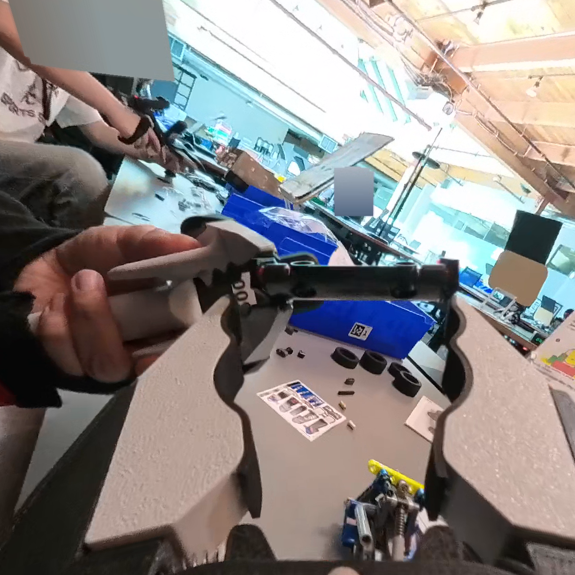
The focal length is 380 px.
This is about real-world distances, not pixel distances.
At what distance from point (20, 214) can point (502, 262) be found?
2.31 metres

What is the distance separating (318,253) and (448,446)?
74.8 cm

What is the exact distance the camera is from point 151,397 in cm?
8.8

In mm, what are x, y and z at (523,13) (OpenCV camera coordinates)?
(2430, -2750, 3846)

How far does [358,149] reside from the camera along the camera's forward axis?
1.55m

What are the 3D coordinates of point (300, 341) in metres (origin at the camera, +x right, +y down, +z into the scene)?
(0.026, 0.089, 0.596)

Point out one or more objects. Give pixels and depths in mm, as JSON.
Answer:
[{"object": "grey desk", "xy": [331, 429], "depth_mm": 396}]

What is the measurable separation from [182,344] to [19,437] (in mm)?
295

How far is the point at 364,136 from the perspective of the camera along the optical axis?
1.66 metres

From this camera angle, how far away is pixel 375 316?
66.7 cm

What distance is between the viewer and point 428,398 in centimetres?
60.3

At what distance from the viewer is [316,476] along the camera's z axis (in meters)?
0.32

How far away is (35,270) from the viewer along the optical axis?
0.775ft

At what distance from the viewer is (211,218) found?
0.20 meters
